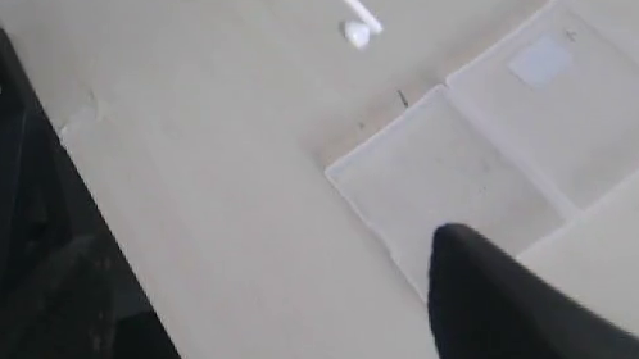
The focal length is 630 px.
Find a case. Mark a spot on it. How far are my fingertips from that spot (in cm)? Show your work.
Where the fingertips would meet: pixel (268, 278), depth: about 12.0 cm
Case: pixel (456, 176), depth: about 38.6 cm
Ahead = object depth - fingertip depth = 38.6 - 12.0 = 26.6 cm
Right of the fingertips: about 11.8 cm
Down from the fingertips: about 1.2 cm
Distance = sqrt(ahead^2 + right^2 + down^2) = sqrt(26.6^2 + 11.8^2 + 1.2^2) = 29.1 cm
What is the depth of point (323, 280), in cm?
39.2
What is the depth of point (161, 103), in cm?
48.6
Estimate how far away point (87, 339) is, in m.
0.107
